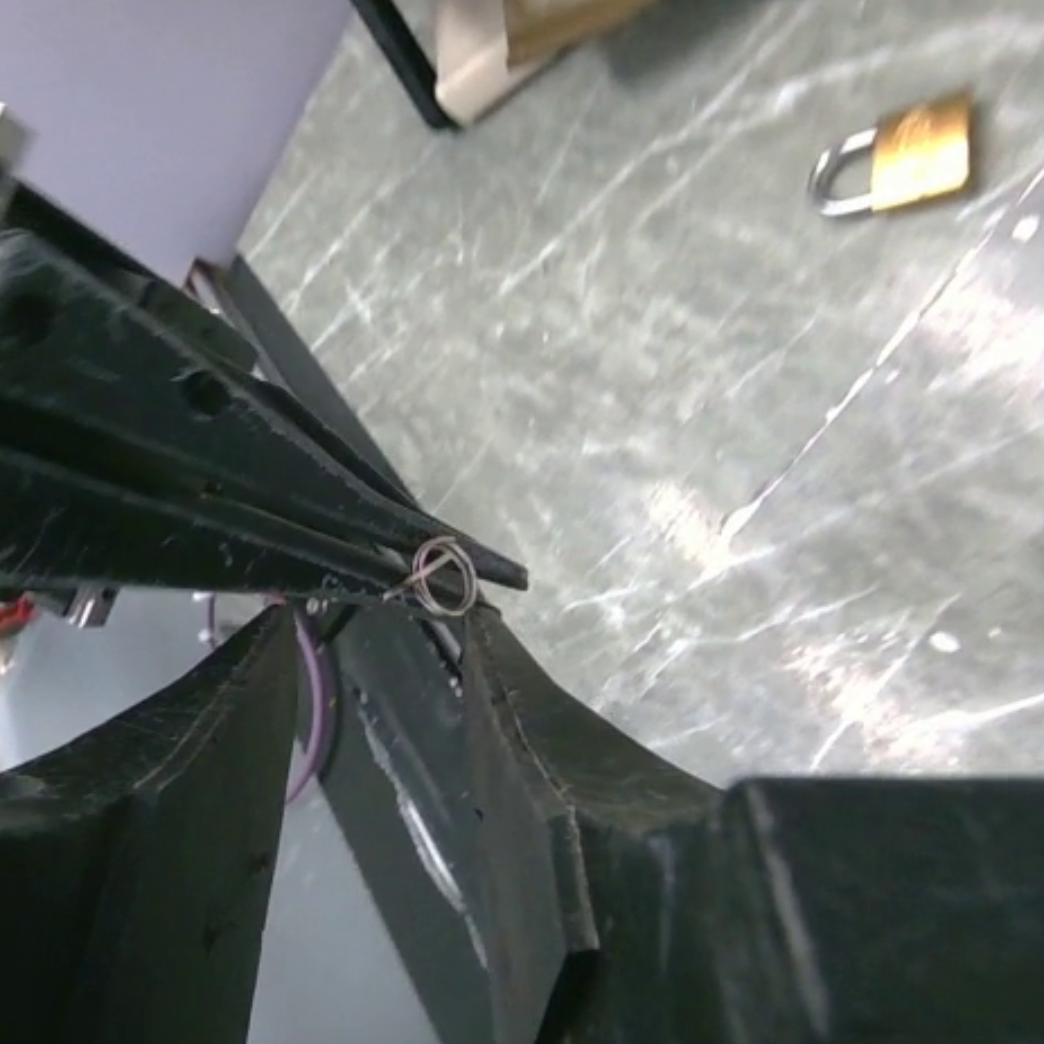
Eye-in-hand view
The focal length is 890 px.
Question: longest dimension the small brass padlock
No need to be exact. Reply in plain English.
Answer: About 6 centimetres, I think.

